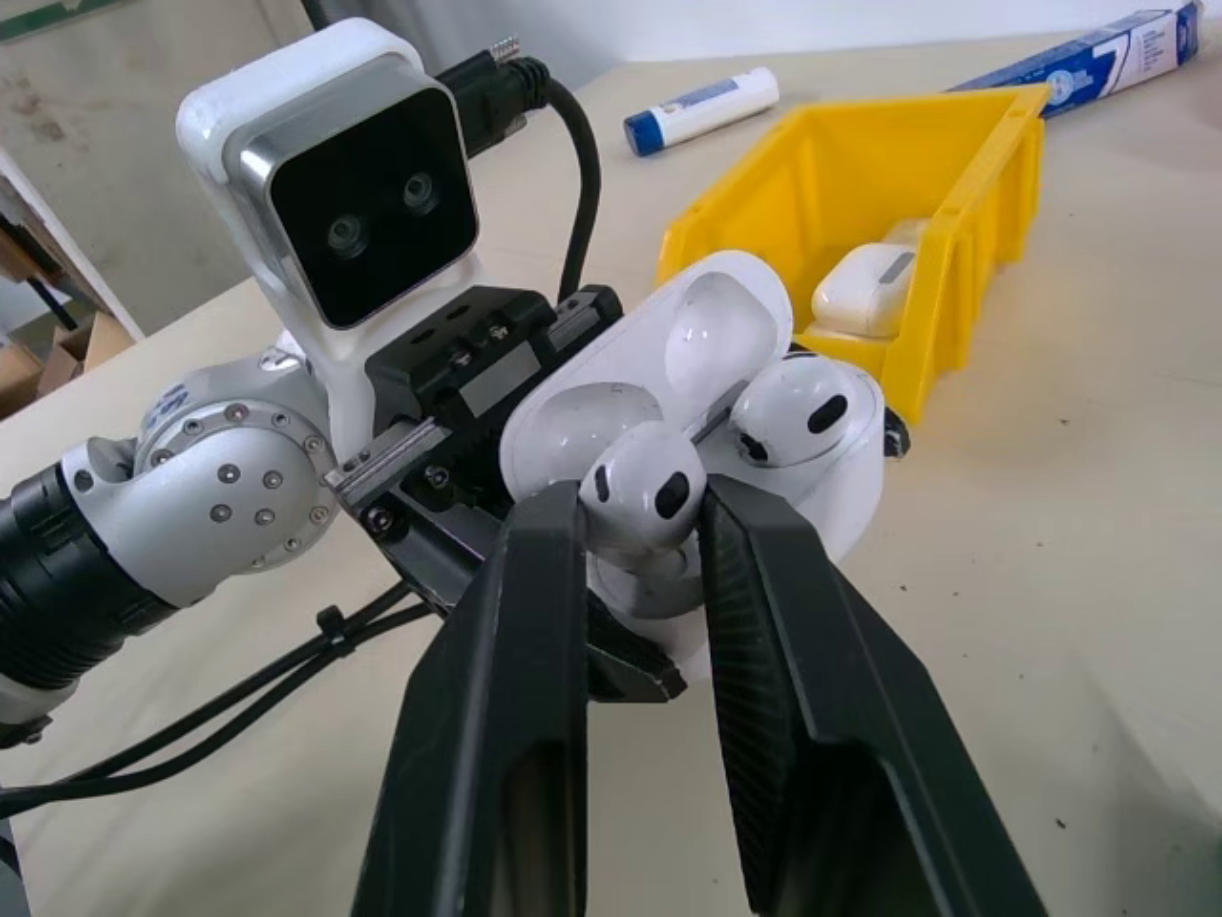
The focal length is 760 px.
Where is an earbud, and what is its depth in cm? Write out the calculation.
Position in the image: (791, 415)
Opposite edges: (732, 410), (848, 410)
Size in the image = 848 - 732 = 116 px
Physical size ≈ 1.8 cm
Distance from the camera = focal length × physical size / size in the image = 760 × 1.8 / 116 = 11.8 cm
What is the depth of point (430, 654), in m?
0.07
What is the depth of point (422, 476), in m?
0.16
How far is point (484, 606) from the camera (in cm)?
6.8
